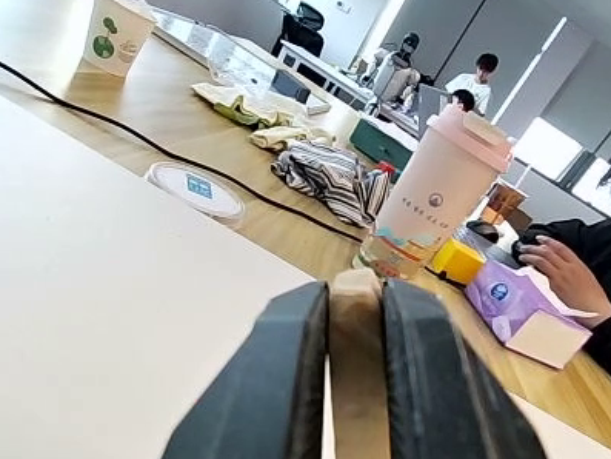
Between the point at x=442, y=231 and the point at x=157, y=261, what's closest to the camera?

point at x=157, y=261

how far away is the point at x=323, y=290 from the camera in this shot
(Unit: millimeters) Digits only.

93

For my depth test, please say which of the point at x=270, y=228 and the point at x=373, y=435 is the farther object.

point at x=270, y=228

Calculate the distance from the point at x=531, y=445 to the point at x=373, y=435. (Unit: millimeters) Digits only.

42

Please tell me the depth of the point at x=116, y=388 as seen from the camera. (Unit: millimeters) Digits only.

197

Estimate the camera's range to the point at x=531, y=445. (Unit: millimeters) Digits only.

56

